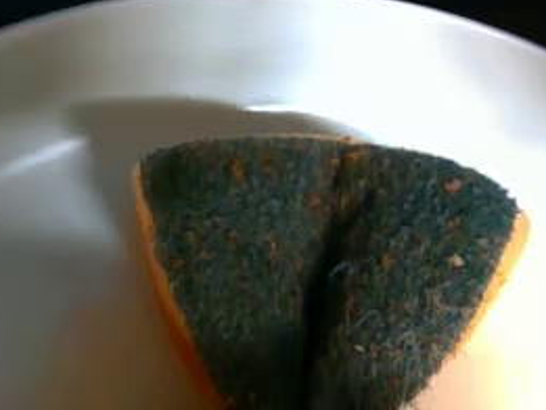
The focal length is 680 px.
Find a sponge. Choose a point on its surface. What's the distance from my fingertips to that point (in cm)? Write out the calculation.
Where the fingertips would meet: pixel (302, 409), depth ~ 9.5 cm
Sponge: pixel (333, 243), depth ~ 8.5 cm
Forward = object depth - fingertip depth = 8.5 - 9.5 = -1.0 cm
Right of the fingertips ~ 0.4 cm
Down from the fingertips ~ -2.4 cm
Straight-line distance = sqrt(forward**2 + right**2 + down**2) = sqrt((-1.0)**2 + 0.4**2 + (-2.4)**2) = 2.6 cm
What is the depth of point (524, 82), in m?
0.11
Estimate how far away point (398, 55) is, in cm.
11.2
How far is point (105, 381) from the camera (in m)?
0.10
